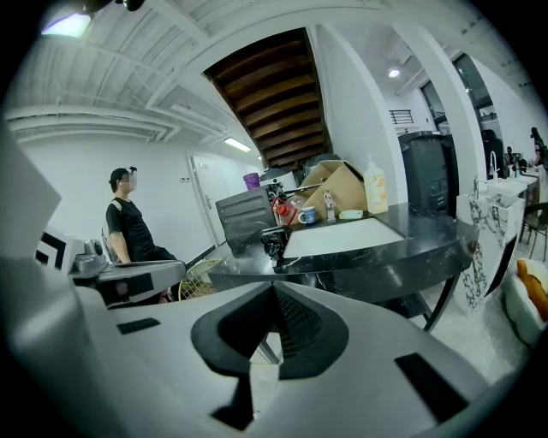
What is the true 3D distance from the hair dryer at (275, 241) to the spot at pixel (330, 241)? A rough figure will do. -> 21 centimeters
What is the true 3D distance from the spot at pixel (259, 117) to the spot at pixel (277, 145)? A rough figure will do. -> 74 centimeters
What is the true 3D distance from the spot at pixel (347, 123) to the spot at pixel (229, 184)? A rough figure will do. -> 293 centimeters
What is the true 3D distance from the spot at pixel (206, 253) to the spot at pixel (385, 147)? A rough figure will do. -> 286 centimeters
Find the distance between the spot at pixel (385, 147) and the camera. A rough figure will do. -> Estimated at 72 centimeters.
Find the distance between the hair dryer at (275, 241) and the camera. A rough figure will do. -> About 47 centimeters from the camera.
